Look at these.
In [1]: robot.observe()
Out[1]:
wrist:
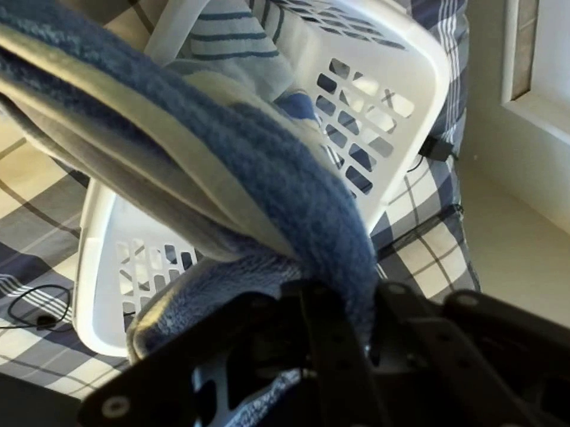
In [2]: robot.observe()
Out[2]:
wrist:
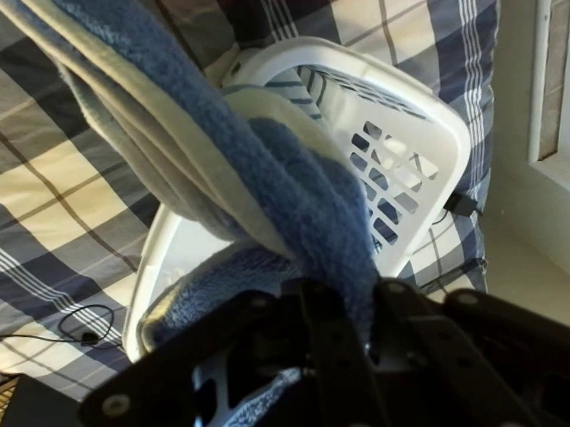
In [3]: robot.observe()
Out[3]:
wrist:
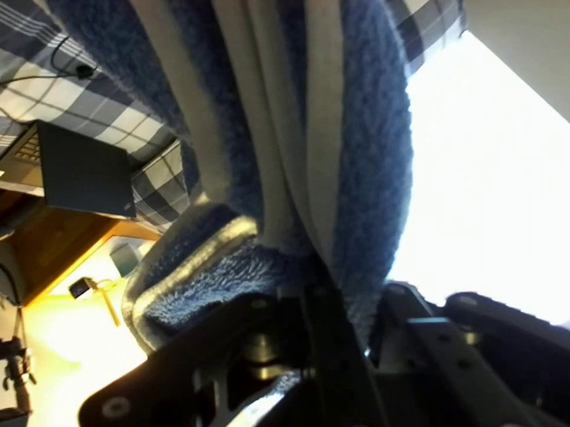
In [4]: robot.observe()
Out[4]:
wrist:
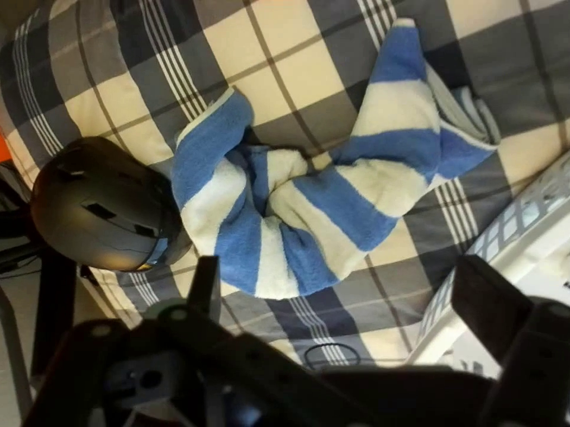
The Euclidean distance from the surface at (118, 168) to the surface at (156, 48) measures 8 inches.
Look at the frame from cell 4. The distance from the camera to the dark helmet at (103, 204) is 28 inches.
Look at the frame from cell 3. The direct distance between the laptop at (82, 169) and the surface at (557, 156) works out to 59 inches.
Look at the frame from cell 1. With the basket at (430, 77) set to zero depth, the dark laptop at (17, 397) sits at 15 inches.
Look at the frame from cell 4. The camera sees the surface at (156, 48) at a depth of 27 inches.
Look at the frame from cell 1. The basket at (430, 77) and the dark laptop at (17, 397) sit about 42 inches from each other.
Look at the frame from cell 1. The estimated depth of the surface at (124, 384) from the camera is 3 inches.
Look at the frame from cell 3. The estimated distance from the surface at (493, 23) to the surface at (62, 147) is 61 inches.
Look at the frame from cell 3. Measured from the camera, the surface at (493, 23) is 65 inches away.
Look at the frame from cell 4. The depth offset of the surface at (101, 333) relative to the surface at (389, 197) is -20 inches.
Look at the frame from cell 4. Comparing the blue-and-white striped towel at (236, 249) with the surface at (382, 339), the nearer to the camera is the blue-and-white striped towel at (236, 249).
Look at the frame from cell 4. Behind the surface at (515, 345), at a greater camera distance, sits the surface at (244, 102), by 22 inches.
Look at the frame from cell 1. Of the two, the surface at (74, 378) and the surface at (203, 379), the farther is the surface at (74, 378).
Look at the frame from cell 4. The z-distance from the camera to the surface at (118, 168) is 29 inches.
